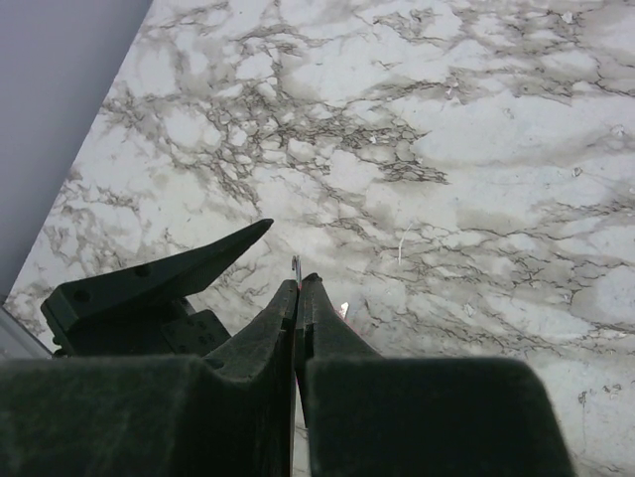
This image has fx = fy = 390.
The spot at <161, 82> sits 56.5 cm from the camera.
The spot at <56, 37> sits 56.9 cm from the camera.
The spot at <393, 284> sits 36.1 cm from the camera.
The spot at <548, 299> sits 30.8 cm from the camera.
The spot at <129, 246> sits 51.1 cm from the camera.
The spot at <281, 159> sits 44.5 cm from the camera.
